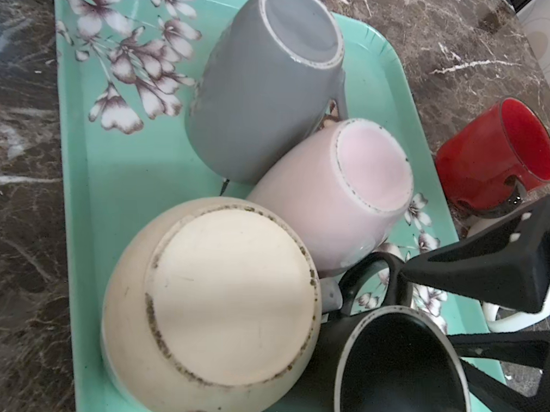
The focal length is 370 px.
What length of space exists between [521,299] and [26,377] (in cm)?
22.2

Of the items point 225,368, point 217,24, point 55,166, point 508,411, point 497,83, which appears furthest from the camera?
point 497,83

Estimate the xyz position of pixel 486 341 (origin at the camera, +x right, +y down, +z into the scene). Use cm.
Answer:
(11.8, 7.1, 18.7)

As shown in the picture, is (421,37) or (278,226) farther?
(421,37)

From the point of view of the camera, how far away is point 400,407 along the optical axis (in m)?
0.15

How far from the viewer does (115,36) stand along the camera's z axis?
0.27 meters

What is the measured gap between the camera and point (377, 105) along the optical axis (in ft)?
1.22

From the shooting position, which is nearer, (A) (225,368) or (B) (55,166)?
(A) (225,368)

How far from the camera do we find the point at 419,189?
35.3 centimetres

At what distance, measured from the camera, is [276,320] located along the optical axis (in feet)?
0.46

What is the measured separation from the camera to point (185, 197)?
248 mm

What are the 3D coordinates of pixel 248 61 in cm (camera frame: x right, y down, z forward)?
(-1.2, -7.0, 19.9)

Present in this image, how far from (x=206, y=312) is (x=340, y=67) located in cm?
14.5

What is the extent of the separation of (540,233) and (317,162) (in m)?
0.10

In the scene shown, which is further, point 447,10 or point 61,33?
point 447,10

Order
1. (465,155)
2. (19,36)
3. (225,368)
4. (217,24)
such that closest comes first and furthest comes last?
(225,368) → (19,36) → (217,24) → (465,155)

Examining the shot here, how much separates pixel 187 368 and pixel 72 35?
21.9 centimetres

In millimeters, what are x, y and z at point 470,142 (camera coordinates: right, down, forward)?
(192, -58, 338)

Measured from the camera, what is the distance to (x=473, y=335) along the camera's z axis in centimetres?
19.3

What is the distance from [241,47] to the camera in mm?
200

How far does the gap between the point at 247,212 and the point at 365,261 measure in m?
0.10

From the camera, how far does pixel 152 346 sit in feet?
0.40

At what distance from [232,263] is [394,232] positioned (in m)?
0.21
